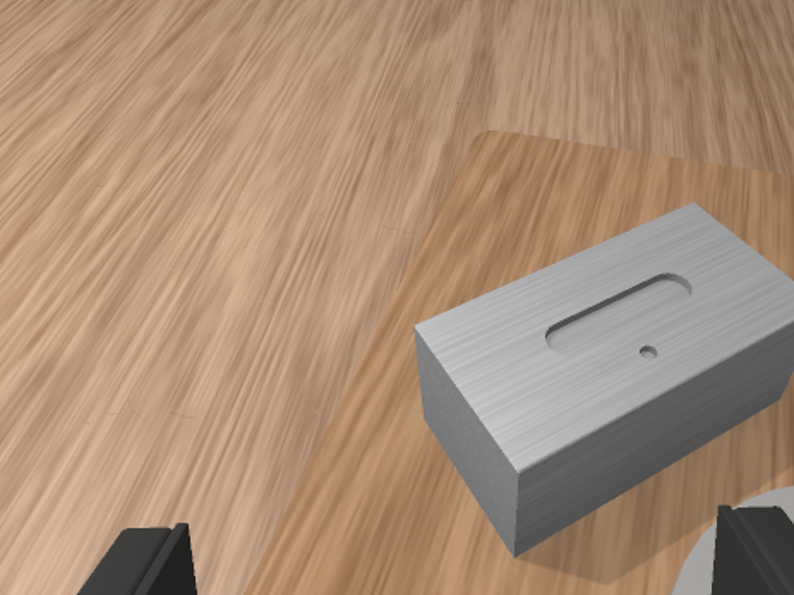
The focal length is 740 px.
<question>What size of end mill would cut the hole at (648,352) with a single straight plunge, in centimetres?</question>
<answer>0.6</answer>
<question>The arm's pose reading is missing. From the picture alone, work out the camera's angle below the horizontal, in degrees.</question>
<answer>46</answer>
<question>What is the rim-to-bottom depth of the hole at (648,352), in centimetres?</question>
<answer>0.3</answer>
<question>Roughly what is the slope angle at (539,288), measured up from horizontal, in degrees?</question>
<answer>0</answer>
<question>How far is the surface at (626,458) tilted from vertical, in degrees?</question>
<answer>0</answer>
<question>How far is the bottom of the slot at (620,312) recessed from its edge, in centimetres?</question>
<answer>0.4</answer>
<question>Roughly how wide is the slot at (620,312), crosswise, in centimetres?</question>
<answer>1.5</answer>
